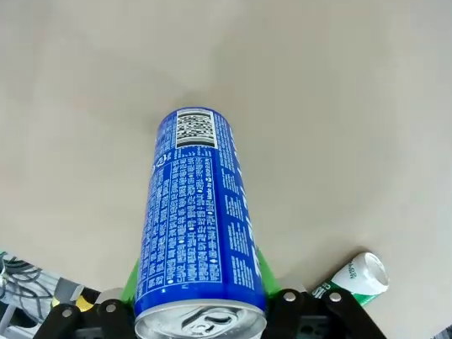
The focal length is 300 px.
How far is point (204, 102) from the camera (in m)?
0.22
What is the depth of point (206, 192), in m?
0.16
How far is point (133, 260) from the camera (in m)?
0.32
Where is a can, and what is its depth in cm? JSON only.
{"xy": [199, 294], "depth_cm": 11.3}
